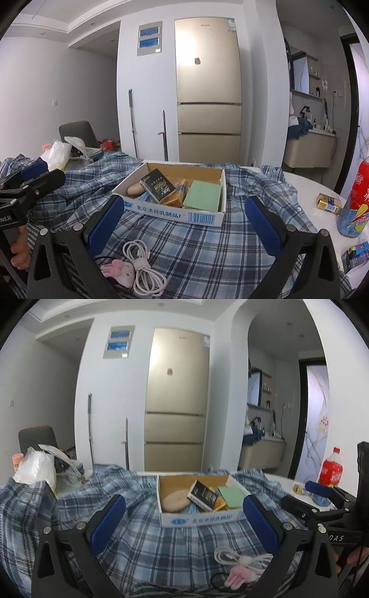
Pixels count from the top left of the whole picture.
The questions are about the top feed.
Guess how far the open cardboard box at 174,213 is from the lens. Use mm. Format: JSON
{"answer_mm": 248}
What distance separates the surface at 227,222 from the camera? Use mm. Format: JSON
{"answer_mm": 249}
Which has the larger depth value, the surface at 136,147 or the blue plaid shirt at 207,251? Format: JSON
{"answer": "surface at 136,147"}
How far from the camera would you say the surface at 131,236 is? Use mm. Format: JSON
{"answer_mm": 210}
How far from the camera would you say the surface at 254,210 is? Use mm. Format: JSON
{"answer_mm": 85}
which is deeper the surface at 216,269 or the surface at 165,120
Format: JSON
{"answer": "surface at 165,120"}
